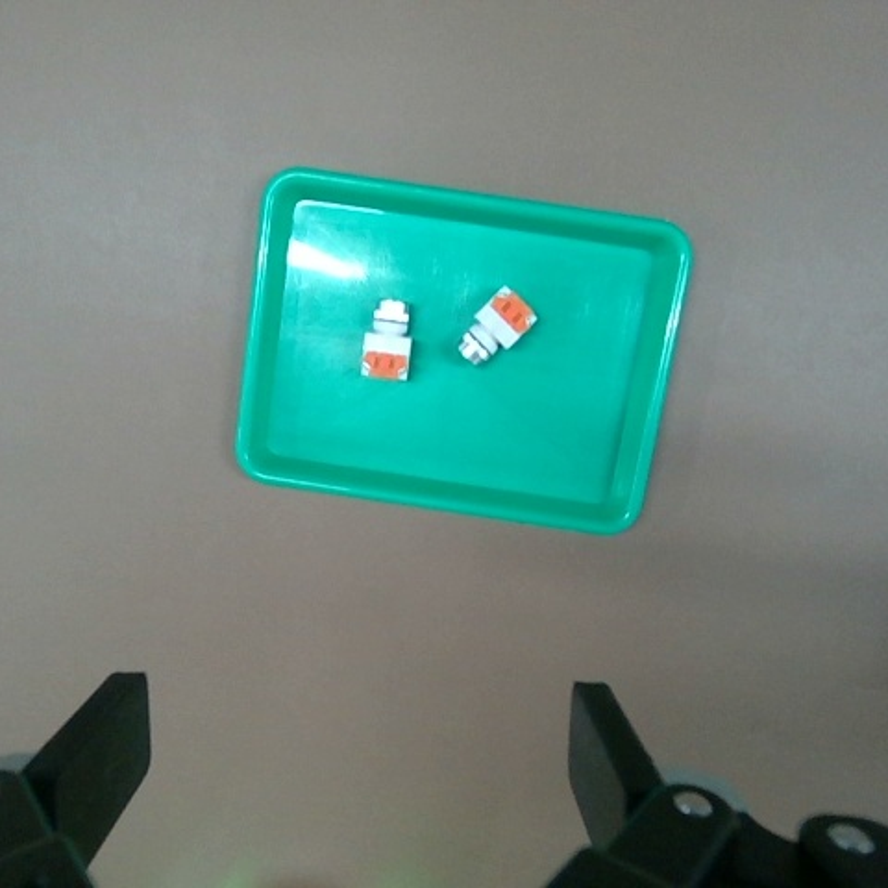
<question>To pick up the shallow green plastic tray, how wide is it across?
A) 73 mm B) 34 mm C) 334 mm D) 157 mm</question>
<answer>C</answer>
